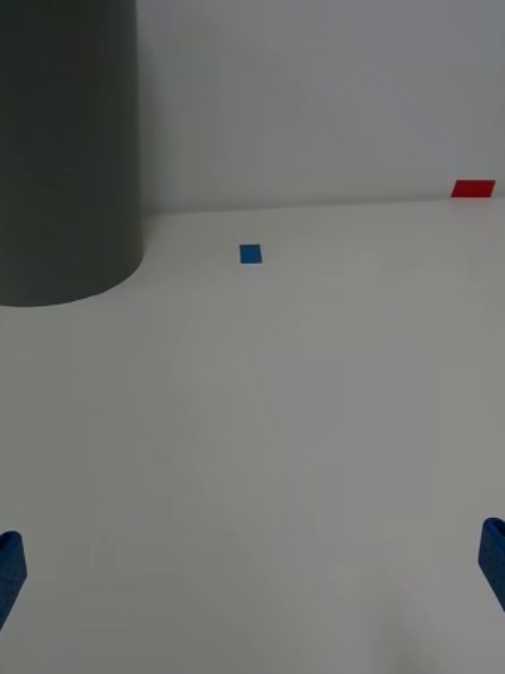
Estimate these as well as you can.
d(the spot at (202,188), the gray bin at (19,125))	9.6 in
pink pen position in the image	Not in frame
